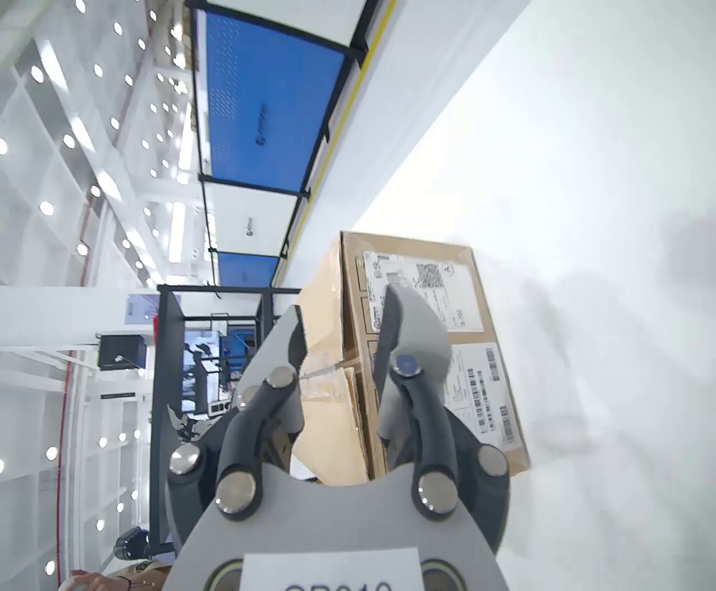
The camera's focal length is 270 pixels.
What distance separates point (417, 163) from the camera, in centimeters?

Somewhere near 38.5 cm.

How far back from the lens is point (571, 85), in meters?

0.194 m or so.

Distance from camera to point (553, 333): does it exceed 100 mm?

yes

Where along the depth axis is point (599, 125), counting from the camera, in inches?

That's 7.1 in.

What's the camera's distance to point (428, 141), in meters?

I'd say 0.362 m.

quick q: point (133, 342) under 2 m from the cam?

no

